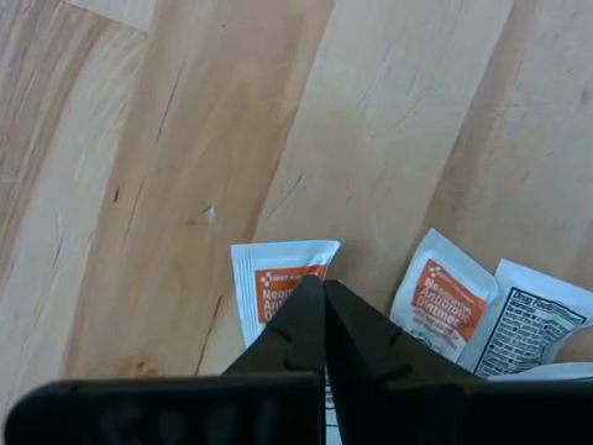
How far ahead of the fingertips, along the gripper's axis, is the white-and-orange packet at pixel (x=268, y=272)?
0.007 m.
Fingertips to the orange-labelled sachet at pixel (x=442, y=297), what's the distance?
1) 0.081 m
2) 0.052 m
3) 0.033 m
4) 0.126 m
3
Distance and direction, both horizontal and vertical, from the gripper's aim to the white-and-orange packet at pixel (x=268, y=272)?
Left 0.016 m and up 0.004 m.
